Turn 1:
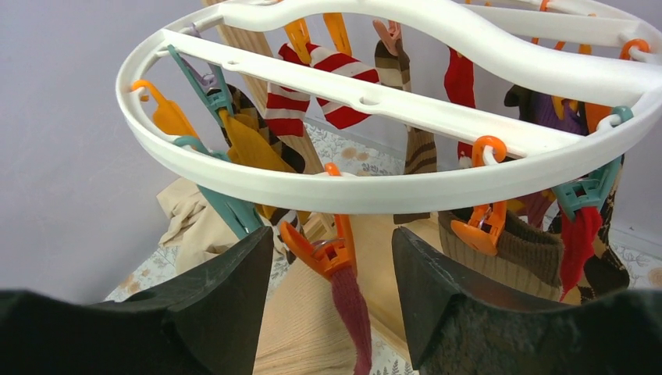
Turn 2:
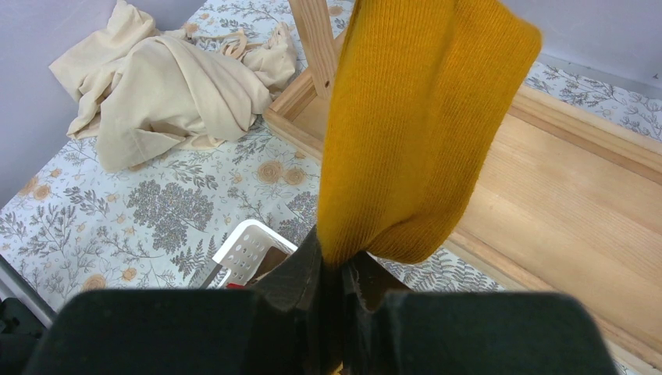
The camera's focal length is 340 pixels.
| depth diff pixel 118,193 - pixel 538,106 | 9.8 cm |
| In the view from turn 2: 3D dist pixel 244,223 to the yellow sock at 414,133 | 31.7 cm |
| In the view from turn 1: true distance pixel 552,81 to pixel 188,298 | 18.0 cm |
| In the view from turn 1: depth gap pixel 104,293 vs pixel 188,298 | 73.0 cm |
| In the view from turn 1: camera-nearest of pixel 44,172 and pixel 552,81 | pixel 552,81 |
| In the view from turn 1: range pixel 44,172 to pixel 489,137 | 79.7 cm |
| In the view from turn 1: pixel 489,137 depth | 13.7 cm |
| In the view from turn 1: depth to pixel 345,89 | 17.2 cm |
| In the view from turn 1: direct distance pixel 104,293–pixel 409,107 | 91.5 cm |
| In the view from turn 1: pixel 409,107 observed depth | 15.7 cm |
